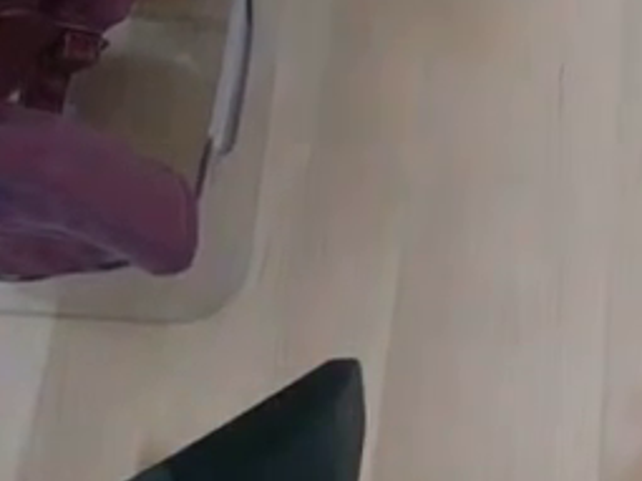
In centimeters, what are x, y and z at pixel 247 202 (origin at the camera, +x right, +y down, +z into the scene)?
(-3.1, -1.6, 38.2)

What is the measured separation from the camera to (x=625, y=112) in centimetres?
37.4

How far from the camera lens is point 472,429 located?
334 millimetres

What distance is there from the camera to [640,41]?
0.386m

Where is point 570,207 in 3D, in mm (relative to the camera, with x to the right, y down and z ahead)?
(113, -15, 361)

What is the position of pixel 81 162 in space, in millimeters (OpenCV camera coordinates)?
(-60, -20, 231)

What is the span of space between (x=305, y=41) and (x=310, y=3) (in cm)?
2.1

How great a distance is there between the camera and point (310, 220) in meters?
0.375

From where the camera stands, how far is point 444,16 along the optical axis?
1.322 feet

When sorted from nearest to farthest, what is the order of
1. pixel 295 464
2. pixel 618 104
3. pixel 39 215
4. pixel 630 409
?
pixel 295 464 < pixel 39 215 < pixel 630 409 < pixel 618 104

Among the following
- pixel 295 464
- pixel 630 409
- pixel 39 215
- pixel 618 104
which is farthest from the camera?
pixel 618 104

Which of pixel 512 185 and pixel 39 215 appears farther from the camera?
pixel 512 185

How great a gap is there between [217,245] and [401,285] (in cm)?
8.3

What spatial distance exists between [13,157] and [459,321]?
194 millimetres

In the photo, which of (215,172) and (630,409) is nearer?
(630,409)

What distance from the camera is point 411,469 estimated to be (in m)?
0.332

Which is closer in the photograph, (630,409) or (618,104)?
(630,409)

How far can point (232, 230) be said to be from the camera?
37.8cm

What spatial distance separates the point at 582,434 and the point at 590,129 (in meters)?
0.143

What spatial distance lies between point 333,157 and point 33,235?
158 mm

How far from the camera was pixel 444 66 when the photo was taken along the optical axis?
15.50 inches

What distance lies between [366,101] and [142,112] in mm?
102

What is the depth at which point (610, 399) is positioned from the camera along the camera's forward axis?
13.01 inches
